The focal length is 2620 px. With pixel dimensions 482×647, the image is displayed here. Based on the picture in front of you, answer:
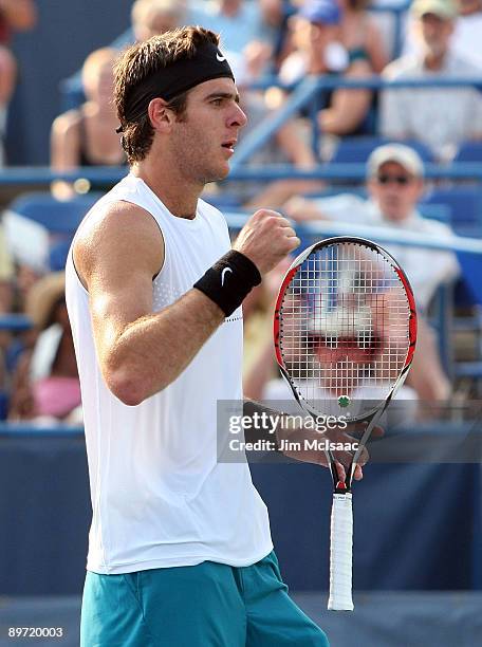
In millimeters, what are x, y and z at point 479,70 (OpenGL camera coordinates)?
(1442, 1531, -15828)

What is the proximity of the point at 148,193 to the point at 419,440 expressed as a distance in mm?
4163

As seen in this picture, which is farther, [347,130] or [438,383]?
[347,130]

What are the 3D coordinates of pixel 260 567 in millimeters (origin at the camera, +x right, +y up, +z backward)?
(42, -525, -5641)

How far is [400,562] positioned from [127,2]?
1125cm

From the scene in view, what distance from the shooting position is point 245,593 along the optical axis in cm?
553

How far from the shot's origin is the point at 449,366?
1109 centimetres

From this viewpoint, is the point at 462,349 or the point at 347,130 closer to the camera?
the point at 462,349

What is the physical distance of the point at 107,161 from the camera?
15000mm

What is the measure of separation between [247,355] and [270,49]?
7738mm

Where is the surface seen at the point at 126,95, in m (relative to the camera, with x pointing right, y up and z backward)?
(-0.25, 0.49, -5.68)

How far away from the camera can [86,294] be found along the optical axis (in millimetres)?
5273

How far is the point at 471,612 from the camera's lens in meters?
8.63

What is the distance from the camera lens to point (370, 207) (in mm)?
12555

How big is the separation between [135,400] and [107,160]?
33.9 feet

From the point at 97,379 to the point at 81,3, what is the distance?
14.9 meters

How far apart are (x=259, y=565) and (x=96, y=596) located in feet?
1.38

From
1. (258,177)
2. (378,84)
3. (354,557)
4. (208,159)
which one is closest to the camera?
(208,159)

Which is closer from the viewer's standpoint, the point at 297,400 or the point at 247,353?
the point at 297,400

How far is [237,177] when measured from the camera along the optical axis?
479 inches

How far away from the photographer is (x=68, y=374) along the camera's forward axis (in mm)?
11008

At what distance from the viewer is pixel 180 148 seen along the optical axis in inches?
217

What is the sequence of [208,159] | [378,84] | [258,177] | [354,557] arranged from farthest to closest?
[378,84]
[258,177]
[354,557]
[208,159]
